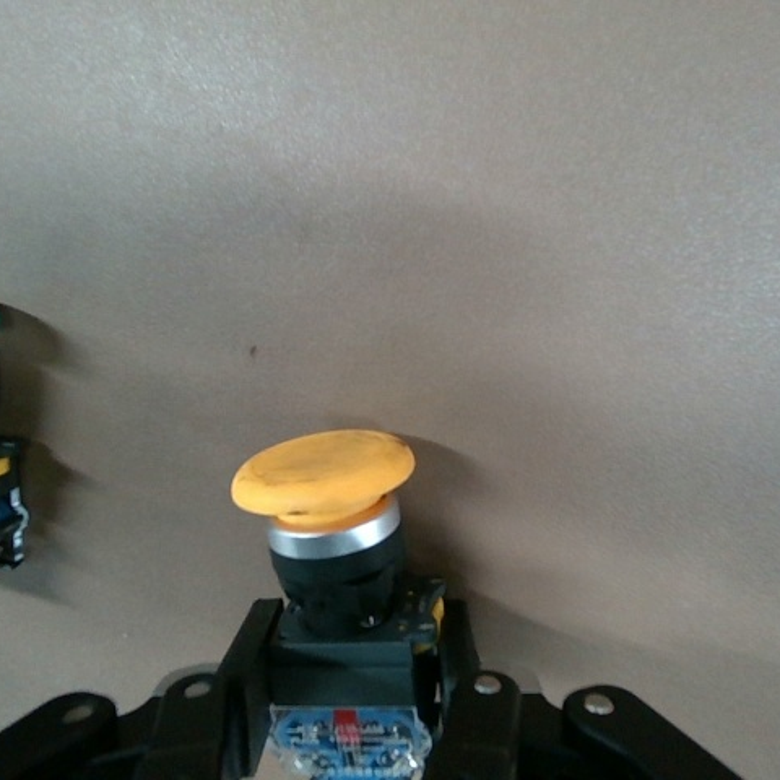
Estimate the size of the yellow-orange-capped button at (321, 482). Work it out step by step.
Physical size ≈ 3.8 cm
Edge pixels: (237, 503), (414, 459)
Apparent size = √((414 - 237)² + (503 - 459)²) = 182 px
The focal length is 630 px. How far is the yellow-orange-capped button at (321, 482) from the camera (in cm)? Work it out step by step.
Depth = focal length · physical size / apparent size = 630 · 3.8 / 182 = 13.2 cm
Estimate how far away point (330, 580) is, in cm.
12.9
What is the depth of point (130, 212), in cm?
15.1
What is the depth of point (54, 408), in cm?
16.8
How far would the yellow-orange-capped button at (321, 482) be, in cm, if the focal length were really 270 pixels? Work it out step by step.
Depth = focal length · physical size / apparent size = 270 · 3.8 / 182 = 5.6 cm
